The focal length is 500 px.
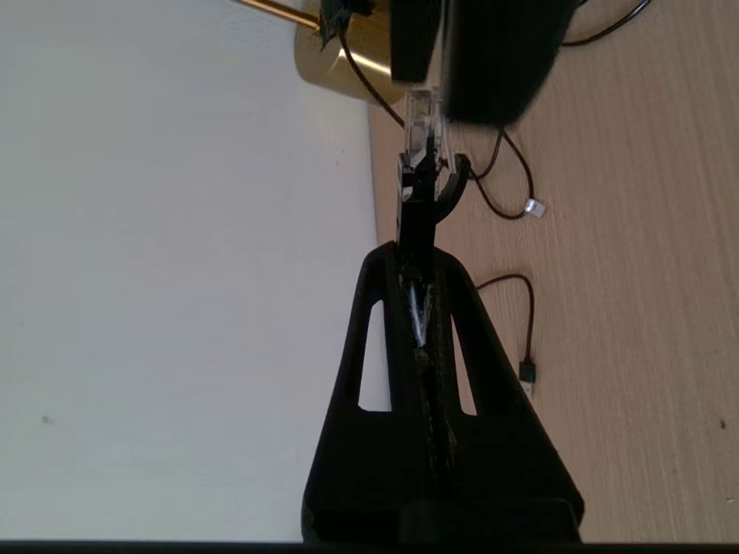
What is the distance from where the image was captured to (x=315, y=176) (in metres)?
0.56

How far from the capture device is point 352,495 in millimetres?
70

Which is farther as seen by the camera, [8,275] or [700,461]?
[8,275]

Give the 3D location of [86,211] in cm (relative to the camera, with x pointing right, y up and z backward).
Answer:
(-23.2, 5.3, -41.1)

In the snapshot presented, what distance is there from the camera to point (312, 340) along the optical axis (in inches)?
20.34

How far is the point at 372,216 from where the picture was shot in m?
0.60

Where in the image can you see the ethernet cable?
(422,111)

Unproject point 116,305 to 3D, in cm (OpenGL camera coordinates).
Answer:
(-20.7, -2.4, -41.0)

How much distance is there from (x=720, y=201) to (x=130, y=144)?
455 mm

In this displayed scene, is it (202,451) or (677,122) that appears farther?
(202,451)

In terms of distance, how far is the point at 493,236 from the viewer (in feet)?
1.51

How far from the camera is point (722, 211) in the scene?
1.035 feet

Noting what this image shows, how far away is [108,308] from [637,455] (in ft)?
1.35

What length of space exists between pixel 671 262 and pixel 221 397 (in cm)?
37.1

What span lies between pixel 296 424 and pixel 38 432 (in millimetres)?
213

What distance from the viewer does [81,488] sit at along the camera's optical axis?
0.37 metres

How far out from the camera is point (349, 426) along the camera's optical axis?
0.264ft

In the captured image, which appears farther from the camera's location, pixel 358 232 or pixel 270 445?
pixel 358 232
